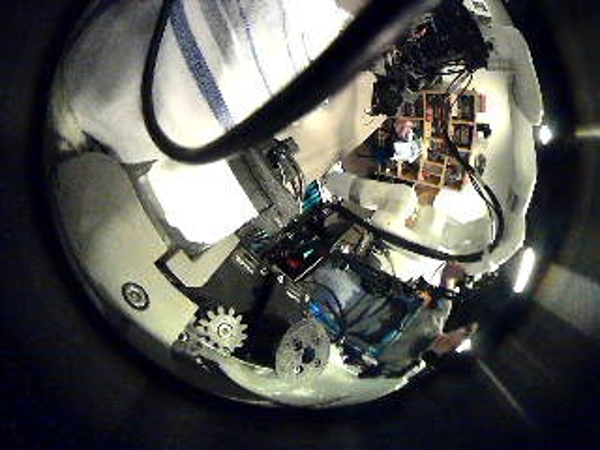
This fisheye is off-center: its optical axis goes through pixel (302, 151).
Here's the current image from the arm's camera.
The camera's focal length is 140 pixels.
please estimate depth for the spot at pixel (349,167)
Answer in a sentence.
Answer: I'd estimate 73.1 inches.
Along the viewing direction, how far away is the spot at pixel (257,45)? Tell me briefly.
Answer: 8.9 inches.
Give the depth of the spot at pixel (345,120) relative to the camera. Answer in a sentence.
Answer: The spot at pixel (345,120) sits about 17.3 inches away.
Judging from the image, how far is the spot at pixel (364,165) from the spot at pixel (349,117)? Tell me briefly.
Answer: About 74.0 inches apart.
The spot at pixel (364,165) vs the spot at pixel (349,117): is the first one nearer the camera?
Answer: No
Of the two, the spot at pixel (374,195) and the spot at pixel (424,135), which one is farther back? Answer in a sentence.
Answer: The spot at pixel (424,135) lies farther out.
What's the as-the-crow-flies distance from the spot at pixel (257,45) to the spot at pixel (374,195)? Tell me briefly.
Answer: Looks like 18.7 inches.
